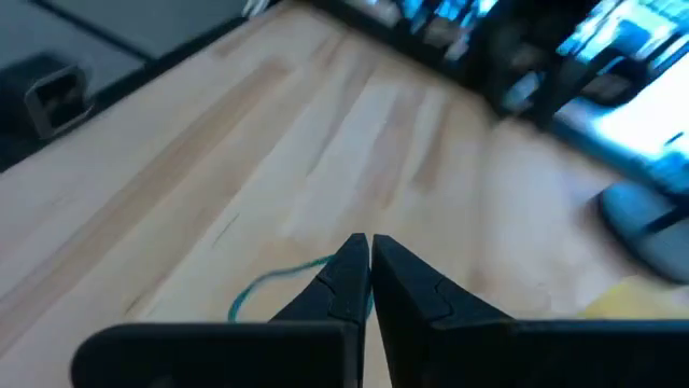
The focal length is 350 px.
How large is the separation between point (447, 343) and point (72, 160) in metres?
0.317

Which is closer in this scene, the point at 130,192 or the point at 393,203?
the point at 130,192

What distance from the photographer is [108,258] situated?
0.237 m

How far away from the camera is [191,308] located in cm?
23.6

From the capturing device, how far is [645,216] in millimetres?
478

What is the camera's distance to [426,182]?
0.402 m

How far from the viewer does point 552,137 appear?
59.6cm

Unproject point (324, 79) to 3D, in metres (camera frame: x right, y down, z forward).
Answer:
(-0.023, -0.149, 0.462)

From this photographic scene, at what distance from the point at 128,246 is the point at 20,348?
0.077 meters

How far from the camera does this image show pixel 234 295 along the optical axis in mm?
252

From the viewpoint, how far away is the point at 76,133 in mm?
286

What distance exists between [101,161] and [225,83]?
0.521ft

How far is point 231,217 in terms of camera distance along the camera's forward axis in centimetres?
29.0

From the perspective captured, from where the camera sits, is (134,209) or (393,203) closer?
(134,209)

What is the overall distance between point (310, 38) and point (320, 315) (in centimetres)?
52.3

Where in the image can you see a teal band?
[275, 282]

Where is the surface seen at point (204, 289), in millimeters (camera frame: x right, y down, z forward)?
(-98, 68, 247)
